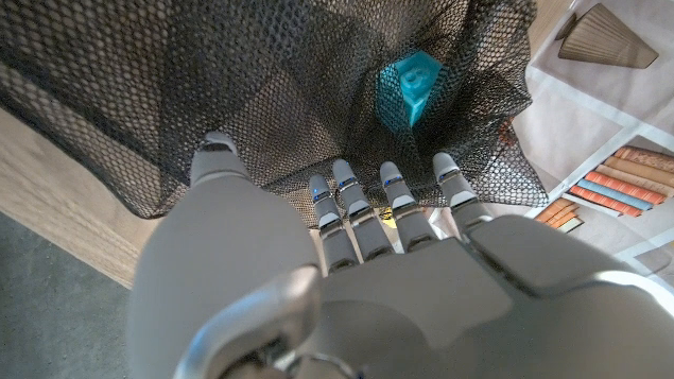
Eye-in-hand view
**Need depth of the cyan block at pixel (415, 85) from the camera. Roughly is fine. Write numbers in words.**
Nine inches.

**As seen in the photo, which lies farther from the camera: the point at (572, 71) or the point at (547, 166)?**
The point at (547, 166).

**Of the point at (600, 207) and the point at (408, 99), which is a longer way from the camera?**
The point at (600, 207).

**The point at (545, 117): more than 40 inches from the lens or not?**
No.

